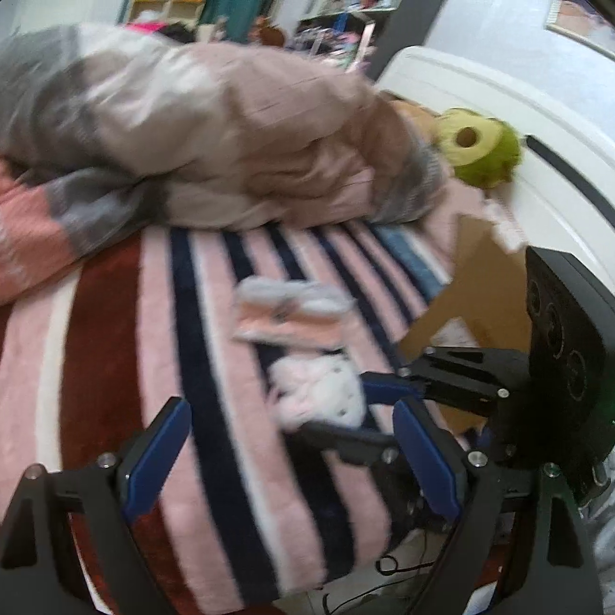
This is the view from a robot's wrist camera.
(1) Which of the avocado plush or the white plush toy would a right-to-left scan of the image pass over first?
Options: the white plush toy | the avocado plush
Solution: the avocado plush
(2) If the white plush toy is tapped gently on its right side as the camera sees it, so it shifts a bit, are the avocado plush and the white plush toy further apart or closer together afterwards?
Options: closer together | further apart
Solution: further apart
(3) Lowering the maximum range of a depth filter until one of the avocado plush or the white plush toy is dropped, which goes first?
Options: the white plush toy | the avocado plush
Solution: the avocado plush
